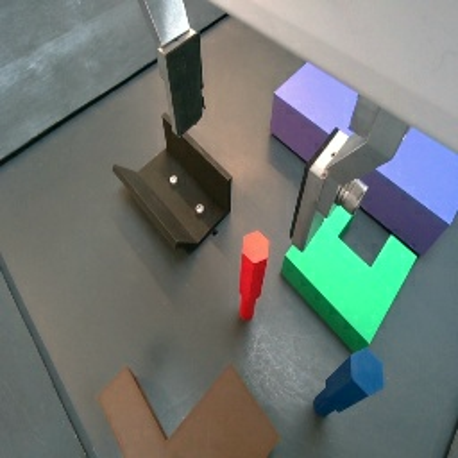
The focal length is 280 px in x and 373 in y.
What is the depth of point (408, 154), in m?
0.32
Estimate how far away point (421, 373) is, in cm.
27.0
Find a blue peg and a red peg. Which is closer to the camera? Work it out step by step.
Blue peg: pixel (349, 381), depth ~ 17.7 cm
Red peg: pixel (253, 274), depth ~ 22.0 cm
Compare the depths: 17.7 < 22.0
Closer to the camera: blue peg
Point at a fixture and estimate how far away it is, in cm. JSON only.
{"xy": [176, 188], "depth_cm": 36.2}
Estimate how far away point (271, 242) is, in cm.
33.4
